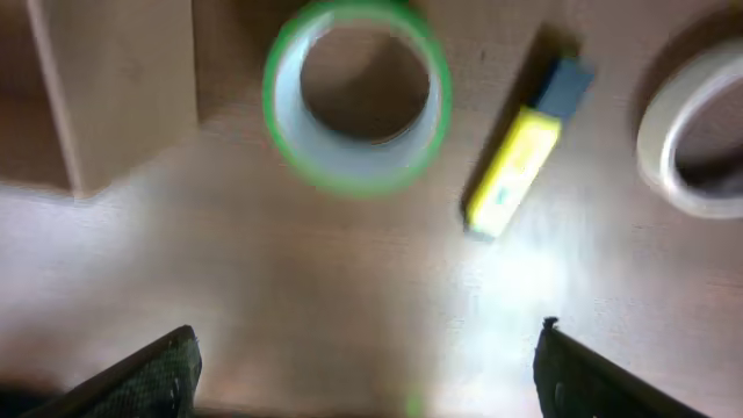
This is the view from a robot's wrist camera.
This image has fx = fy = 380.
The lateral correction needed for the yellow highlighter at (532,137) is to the right.
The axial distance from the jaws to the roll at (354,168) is 13.5 centimetres.
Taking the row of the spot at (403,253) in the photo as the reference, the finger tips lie below it.
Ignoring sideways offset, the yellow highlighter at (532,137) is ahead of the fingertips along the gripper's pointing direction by 14.1 centimetres.
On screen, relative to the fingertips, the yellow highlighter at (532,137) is higher.
